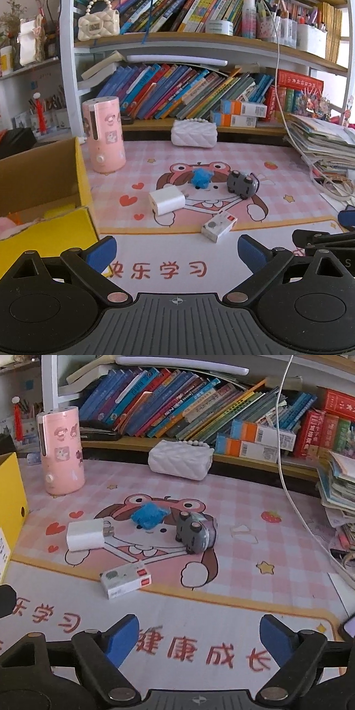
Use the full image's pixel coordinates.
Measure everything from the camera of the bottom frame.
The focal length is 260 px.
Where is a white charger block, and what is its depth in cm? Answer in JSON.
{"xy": [86, 535], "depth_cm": 31.7}
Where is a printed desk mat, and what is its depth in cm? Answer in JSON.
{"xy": [207, 597], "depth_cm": 29.0}
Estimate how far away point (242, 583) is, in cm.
31.3
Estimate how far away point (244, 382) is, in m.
0.518
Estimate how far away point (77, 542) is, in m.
0.315
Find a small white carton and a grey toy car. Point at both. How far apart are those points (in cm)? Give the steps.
Small white carton: pixel (125, 579), depth ≈ 27.8 cm
Grey toy car: pixel (195, 532), depth ≈ 32.2 cm
Difference in the image plane ≈ 9.4 cm
Depth difference = 32.2 - 27.8 = 4.4 cm
Total distance = sqrt(difference in the image plane^2 + depth difference^2) = sqrt(9.4^2 + 4.4^2) = 10.4 cm
